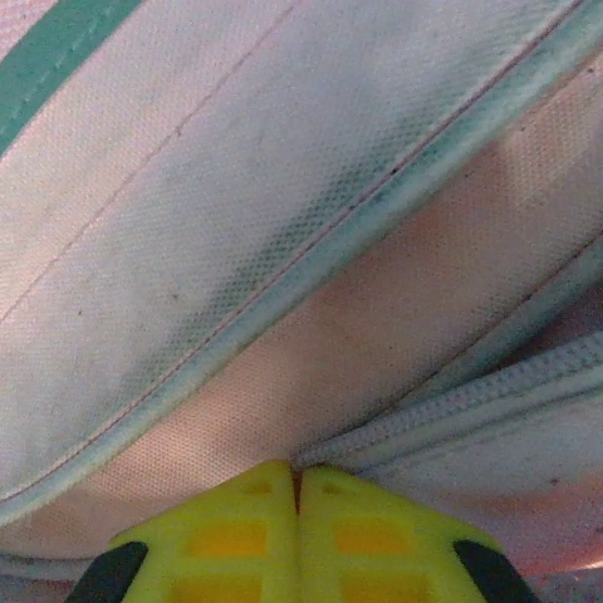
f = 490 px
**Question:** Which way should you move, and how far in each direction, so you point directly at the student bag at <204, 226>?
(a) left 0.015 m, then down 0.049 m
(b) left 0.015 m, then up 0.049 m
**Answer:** b

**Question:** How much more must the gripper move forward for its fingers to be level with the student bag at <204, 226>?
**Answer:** 0.008 m

